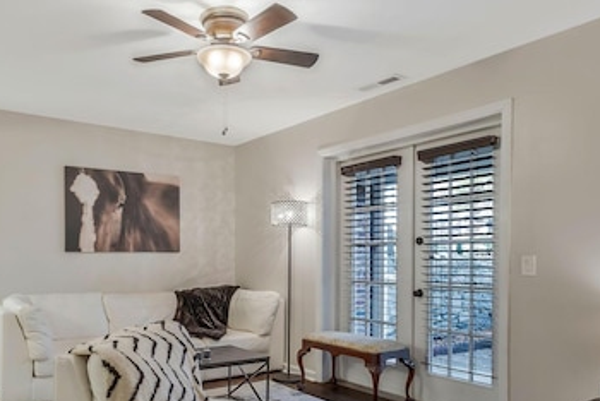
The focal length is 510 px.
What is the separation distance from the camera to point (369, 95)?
4336 mm

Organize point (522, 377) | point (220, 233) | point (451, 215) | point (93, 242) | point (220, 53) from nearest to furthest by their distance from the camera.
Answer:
point (220, 53), point (522, 377), point (451, 215), point (93, 242), point (220, 233)

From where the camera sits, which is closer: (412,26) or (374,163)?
(412,26)

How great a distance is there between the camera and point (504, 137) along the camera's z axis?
3.50m

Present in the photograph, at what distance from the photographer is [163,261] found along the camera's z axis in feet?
17.2

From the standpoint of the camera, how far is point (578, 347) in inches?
119

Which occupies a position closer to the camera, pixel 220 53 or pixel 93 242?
pixel 220 53

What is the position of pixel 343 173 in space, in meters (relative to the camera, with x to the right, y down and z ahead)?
(0.38, -0.23, 4.81)

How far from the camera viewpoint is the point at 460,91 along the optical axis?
378cm

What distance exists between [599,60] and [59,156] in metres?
4.23

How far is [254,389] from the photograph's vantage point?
13.4 ft

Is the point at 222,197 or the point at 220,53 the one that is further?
the point at 222,197

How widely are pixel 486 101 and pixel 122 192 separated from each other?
3.35 m

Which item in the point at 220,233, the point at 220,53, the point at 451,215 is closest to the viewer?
the point at 220,53

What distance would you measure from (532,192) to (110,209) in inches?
144

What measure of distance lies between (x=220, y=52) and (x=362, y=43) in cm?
101

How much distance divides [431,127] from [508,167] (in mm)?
673

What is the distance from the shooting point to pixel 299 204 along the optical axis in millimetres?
4744

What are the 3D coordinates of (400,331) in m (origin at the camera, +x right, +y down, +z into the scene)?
(0.80, 1.08, 4.19)

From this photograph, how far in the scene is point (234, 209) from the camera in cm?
582

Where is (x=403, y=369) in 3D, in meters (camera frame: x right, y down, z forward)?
(0.82, 1.37, 4.12)

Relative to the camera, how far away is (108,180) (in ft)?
16.2

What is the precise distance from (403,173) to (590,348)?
184 cm
